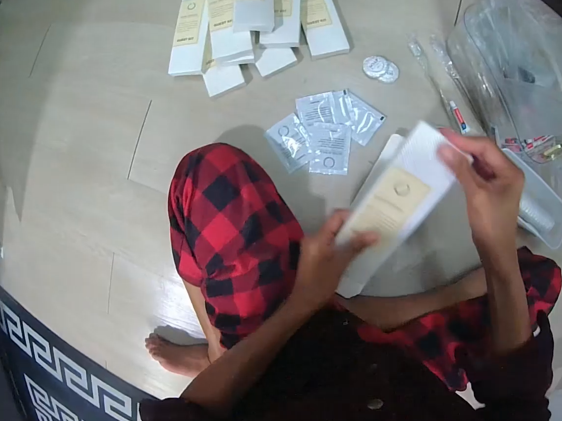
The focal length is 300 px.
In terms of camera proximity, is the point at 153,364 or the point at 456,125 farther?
the point at 153,364

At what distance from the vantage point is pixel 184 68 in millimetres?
434

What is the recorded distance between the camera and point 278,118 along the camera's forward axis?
0.46 m

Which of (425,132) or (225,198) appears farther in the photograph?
(225,198)

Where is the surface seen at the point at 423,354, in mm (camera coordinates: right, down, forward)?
(212, 214, 376)

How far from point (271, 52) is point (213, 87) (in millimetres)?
107

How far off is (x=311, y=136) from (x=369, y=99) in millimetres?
112

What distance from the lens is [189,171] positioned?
1.260ft

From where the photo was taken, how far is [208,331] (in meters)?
0.46

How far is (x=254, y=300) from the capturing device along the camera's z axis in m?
0.37

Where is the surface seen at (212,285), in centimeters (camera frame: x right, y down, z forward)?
(-8.9, 9.4, 37.1)

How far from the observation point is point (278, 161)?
47.1cm

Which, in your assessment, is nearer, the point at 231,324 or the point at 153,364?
the point at 231,324

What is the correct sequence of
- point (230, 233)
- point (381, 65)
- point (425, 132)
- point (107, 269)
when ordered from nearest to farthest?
point (425, 132), point (230, 233), point (381, 65), point (107, 269)

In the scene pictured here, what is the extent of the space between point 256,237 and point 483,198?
0.26 m

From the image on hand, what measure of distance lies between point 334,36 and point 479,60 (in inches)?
9.10

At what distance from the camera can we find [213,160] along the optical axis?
1.273ft

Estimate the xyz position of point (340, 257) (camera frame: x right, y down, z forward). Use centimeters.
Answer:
(6.2, 4.9, 30.6)

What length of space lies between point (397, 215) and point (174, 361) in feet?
1.47

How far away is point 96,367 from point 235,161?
2.099 ft

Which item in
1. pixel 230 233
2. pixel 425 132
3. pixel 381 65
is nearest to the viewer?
pixel 425 132

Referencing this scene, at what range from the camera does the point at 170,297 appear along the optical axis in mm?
529

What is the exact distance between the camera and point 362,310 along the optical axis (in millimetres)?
449
